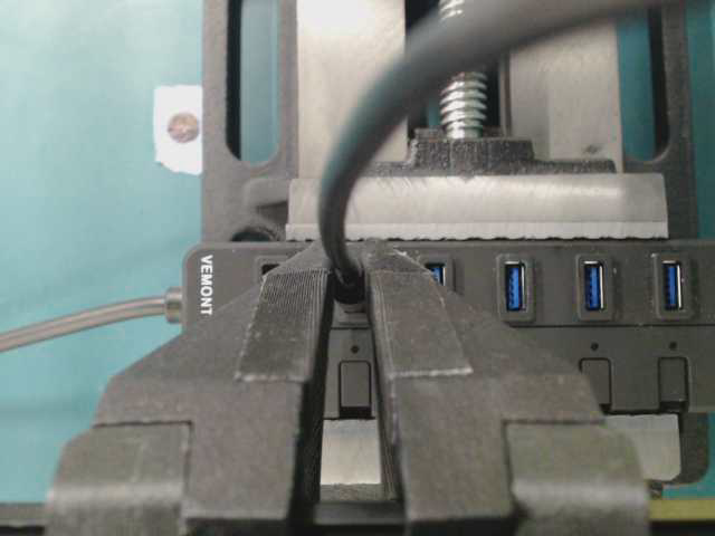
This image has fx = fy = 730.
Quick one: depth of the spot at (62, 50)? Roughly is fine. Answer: That's 25 centimeters.
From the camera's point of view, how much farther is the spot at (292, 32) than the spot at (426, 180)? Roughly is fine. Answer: Estimated 4 centimeters.
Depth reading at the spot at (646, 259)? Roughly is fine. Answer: That's 19 centimeters.
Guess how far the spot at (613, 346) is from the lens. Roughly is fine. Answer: That's 19 centimeters.
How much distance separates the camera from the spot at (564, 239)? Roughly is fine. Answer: The spot at (564, 239) sits about 19 centimeters away.
